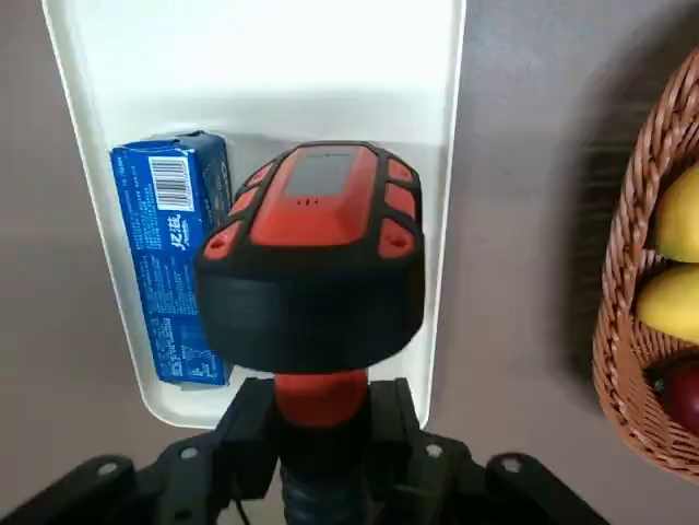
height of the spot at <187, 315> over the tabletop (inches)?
2.2 inches
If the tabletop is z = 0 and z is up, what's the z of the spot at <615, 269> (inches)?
2.4 inches
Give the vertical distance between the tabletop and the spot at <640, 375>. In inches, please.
0.9 inches
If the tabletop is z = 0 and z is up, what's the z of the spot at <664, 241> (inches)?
1.3 inches
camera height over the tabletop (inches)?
11.9 inches
